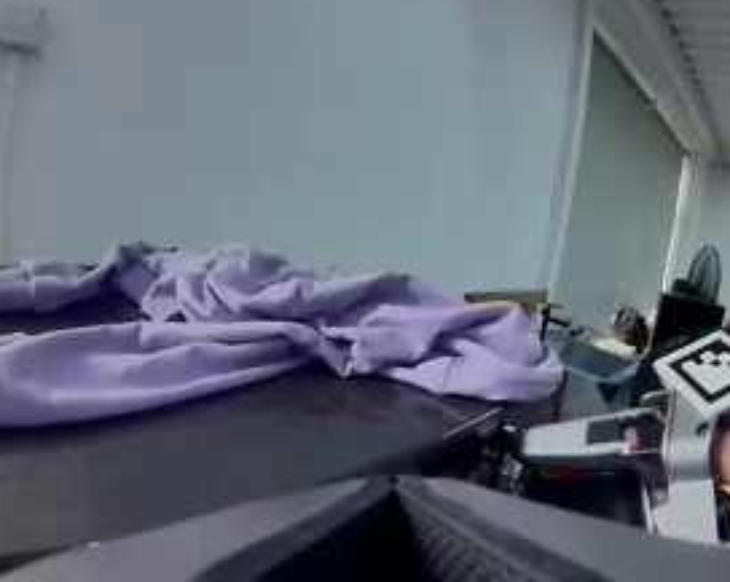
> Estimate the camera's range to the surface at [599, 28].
about 72.9 in
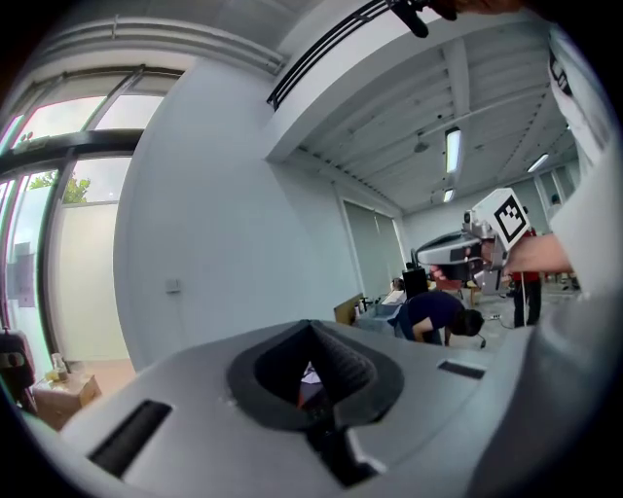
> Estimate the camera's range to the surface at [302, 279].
about 51.1 in
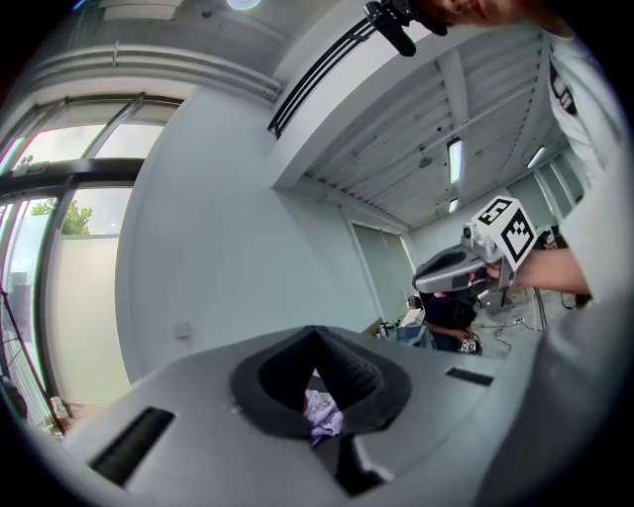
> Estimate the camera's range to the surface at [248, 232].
about 41.1 in
